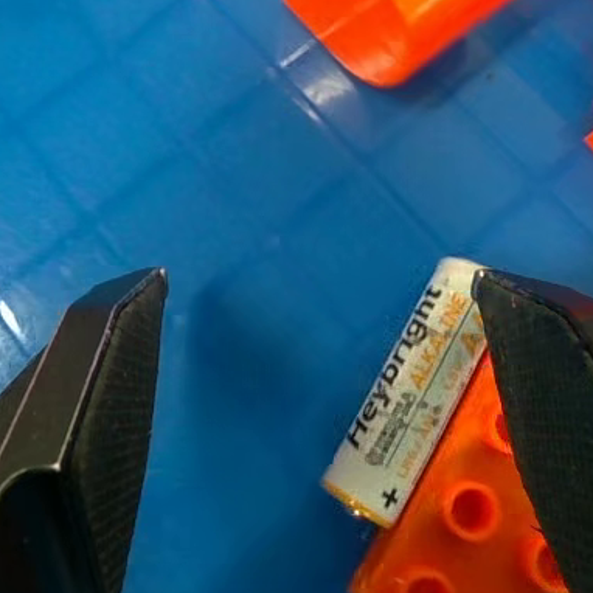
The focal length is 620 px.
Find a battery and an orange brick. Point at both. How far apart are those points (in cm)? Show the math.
Battery: at (404, 412), depth ~ 10.6 cm
Orange brick: at (446, 550), depth ~ 9.7 cm
Gap in the image plane ~ 2.0 cm
Depth gap = 10.6 - 9.7 = 0.9 cm
Total distance = sqrt(gap in the image plane**2 + depth gap**2) = sqrt(2.0**2 + 0.9**2) = 2.2 cm
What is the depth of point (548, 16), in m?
0.138
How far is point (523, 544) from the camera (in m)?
0.096
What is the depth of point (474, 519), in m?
0.098
